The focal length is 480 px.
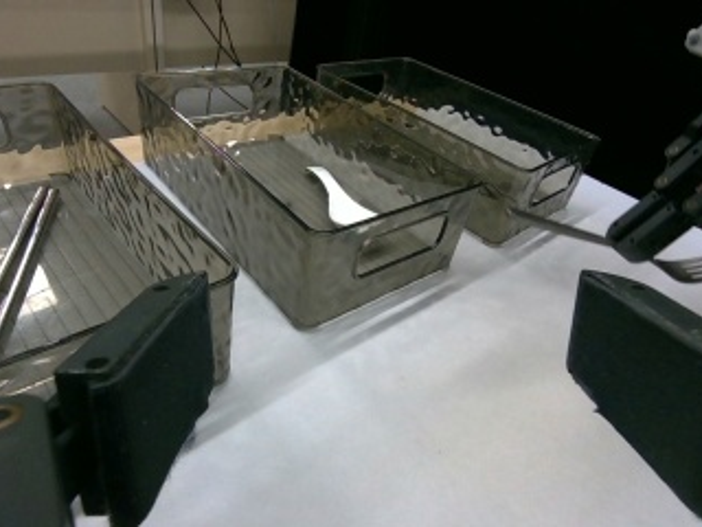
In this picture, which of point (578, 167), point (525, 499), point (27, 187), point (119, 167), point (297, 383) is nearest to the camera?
point (525, 499)

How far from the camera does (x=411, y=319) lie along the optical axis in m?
0.326

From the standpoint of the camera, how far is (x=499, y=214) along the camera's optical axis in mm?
399

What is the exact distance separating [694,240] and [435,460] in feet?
1.350

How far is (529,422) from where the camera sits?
10.76 inches

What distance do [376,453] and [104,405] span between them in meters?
0.199

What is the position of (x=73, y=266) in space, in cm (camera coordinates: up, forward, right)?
(-0.2, 30.9, -18.0)

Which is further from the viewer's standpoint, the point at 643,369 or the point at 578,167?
the point at 578,167

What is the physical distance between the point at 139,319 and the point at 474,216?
37.2 centimetres

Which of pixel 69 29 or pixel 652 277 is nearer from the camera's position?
pixel 652 277

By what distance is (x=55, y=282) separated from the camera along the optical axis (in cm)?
29.6

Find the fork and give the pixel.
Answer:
[698,264]

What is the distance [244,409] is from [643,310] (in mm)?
212

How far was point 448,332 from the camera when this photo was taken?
1.055ft

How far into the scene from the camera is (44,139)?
0.367m

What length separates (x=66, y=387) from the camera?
0.216 ft

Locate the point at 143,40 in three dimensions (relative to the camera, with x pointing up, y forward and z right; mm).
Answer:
(611, 1304, -568)

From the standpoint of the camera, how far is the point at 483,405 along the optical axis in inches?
10.96
